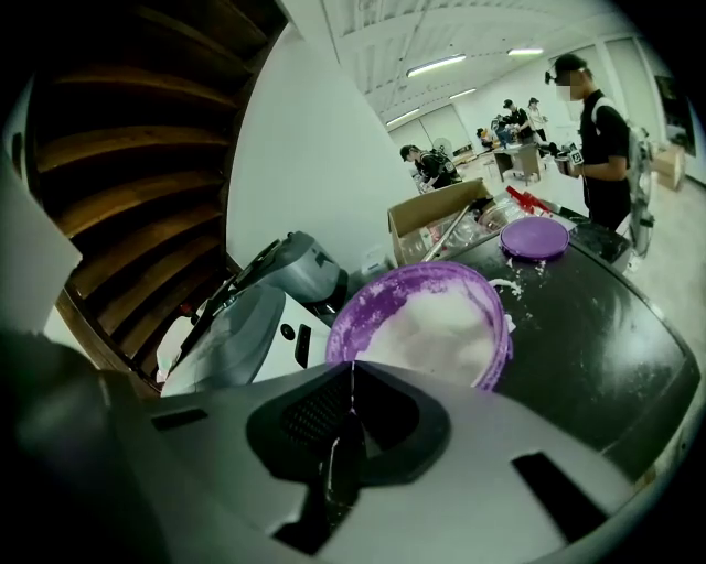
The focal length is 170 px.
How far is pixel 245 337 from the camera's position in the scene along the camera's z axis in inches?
13.15

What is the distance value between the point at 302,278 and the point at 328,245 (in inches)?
22.07

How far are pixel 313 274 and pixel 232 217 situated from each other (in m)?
0.986

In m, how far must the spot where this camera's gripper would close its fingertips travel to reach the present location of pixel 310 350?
0.424

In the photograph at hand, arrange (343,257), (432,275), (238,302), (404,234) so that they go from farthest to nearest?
(343,257)
(404,234)
(238,302)
(432,275)

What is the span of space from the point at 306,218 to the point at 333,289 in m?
0.638

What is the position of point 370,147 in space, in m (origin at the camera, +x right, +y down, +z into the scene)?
(0.124, -0.938, 0.993)

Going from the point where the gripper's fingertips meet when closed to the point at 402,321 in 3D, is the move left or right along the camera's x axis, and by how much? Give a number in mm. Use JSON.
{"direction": "right", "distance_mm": 76}

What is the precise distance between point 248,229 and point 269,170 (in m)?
0.537

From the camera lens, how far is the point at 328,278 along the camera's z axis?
1.055 m

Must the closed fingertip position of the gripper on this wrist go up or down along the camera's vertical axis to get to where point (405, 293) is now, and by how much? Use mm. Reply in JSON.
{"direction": "up", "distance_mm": 34}

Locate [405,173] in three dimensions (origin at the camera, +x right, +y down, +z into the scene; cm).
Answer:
(40.2, -80.8, 111.2)

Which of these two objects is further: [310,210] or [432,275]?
[310,210]

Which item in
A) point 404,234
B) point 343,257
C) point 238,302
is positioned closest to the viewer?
point 238,302

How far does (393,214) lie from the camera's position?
0.780 m

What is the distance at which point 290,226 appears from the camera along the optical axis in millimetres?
1287

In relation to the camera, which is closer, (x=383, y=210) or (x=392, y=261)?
(x=392, y=261)

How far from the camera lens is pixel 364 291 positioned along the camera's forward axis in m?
0.214

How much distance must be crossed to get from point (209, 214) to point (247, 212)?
31.5cm

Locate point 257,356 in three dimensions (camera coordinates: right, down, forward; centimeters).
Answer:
(-21.4, 17.4, 32.7)

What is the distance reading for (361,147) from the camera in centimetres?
99.0

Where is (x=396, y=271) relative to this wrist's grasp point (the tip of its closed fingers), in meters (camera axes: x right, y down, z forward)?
(0.062, -0.063, 0.098)

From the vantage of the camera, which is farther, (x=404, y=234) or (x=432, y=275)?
(x=404, y=234)

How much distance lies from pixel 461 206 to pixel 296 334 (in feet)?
3.258

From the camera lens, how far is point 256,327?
0.372 meters

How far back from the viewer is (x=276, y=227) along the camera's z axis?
4.211 ft

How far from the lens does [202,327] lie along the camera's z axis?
352 millimetres
